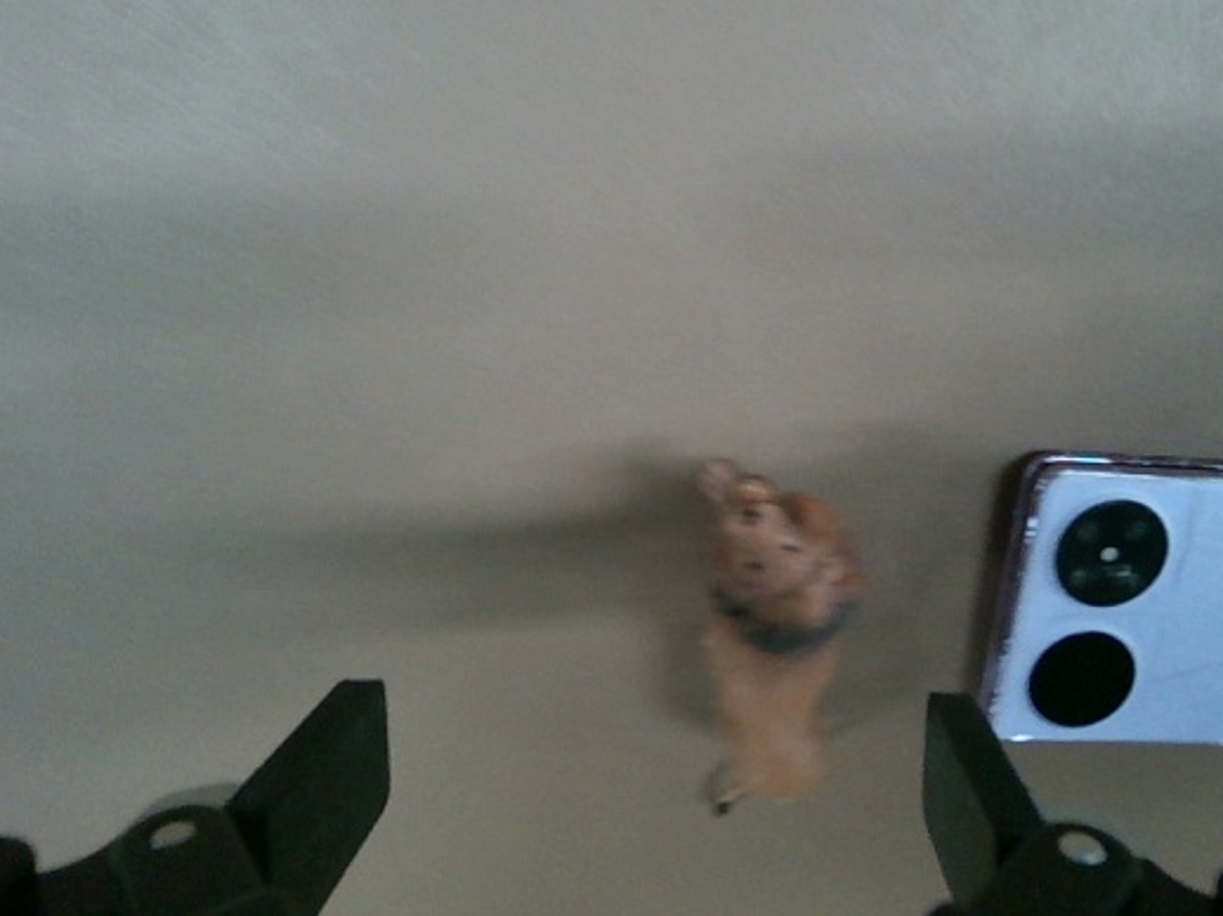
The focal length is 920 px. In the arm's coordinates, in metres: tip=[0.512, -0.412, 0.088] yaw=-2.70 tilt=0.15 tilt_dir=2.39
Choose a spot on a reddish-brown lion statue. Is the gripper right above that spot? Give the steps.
Reddish-brown lion statue: at (775, 636)
Spot straight below the gripper: (659, 548)
Error right in the image ≈ 0.024 m
Error up in the image ≈ 0.005 m (measured parallel to the ground, though from here the point appears below the landing spot)
Image right, in the arm's axes = (cos(yaw), sin(yaw)) = (cos(-2.70), sin(-2.70)) = (-0.904, -0.427)
Image up, in the arm's axes = (-sin(yaw), cos(yaw)) = (0.427, -0.904)
Move = error right × image right + error up × image up = 0.024 × (-0.904, -0.427) + 0.005 × (0.427, -0.904) = (-0.020, -0.015) m
New position = tip + move = (0.512, -0.412) + (-0.020, -0.015) = (0.492, -0.427) m
Length of the move = √((-0.020)² + (-0.015)²) = 0.025 m
Lined up (within 0.02 m)? 0.025 ≥ 0.02, so no
